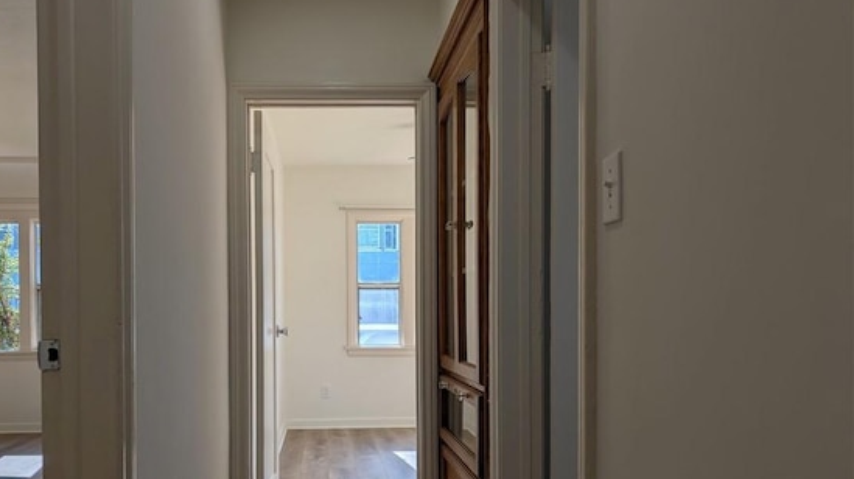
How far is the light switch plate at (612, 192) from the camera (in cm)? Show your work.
Opposite edges: (611, 153), (612, 224)
True span ≈ 11.6 cm
Span in pixels = √((612 - 611)² + (224 - 153)²) = 71 px
Focal length ≈ 650 px
Distance = focal length · true span / span in pixels = 650 · 11.6 / 71 = 106.2 cm
